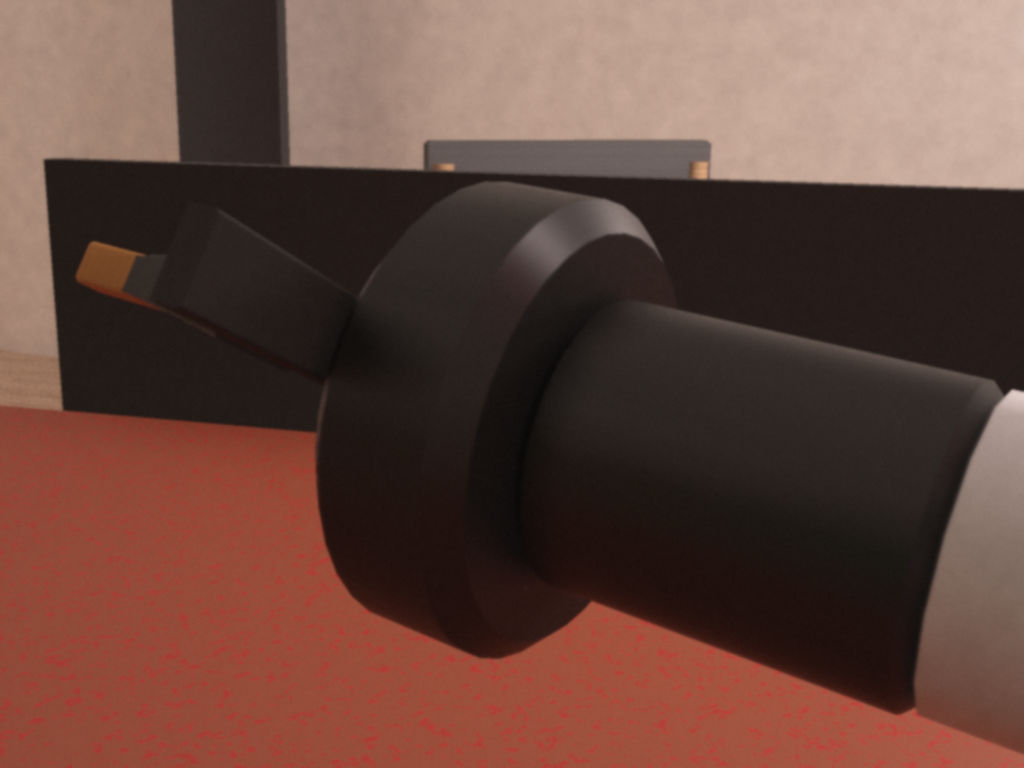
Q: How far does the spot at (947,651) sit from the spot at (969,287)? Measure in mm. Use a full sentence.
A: The segment joining the spot at (969,287) and the spot at (947,651) has a length of 742 mm.
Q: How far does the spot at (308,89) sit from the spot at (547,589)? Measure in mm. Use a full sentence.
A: The segment joining the spot at (547,589) and the spot at (308,89) has a length of 3477 mm.
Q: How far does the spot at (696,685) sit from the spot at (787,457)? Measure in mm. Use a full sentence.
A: The segment joining the spot at (787,457) and the spot at (696,685) has a length of 366 mm.
